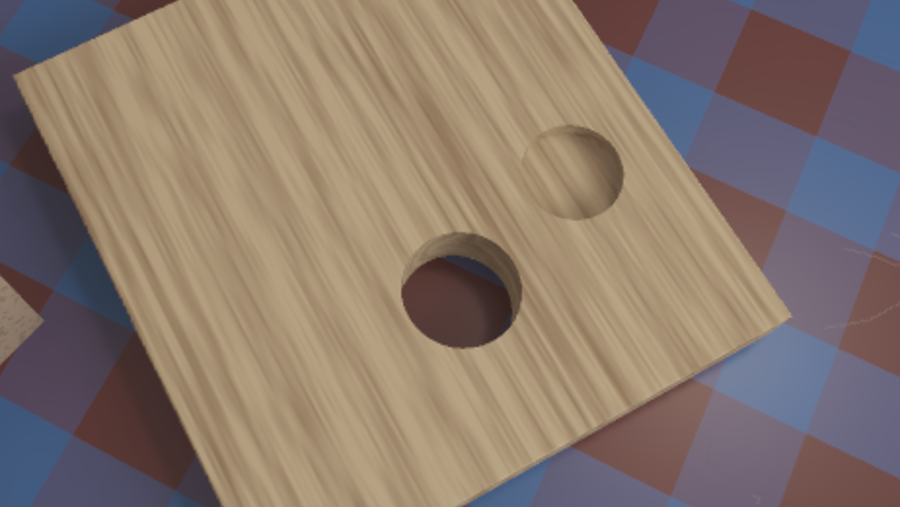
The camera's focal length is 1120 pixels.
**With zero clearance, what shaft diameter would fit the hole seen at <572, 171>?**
0.028 m

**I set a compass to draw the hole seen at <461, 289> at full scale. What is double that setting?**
0.032 m

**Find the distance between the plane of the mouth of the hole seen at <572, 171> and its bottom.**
0.006 m

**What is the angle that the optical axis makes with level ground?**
71 deg

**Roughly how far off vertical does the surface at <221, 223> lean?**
90 deg

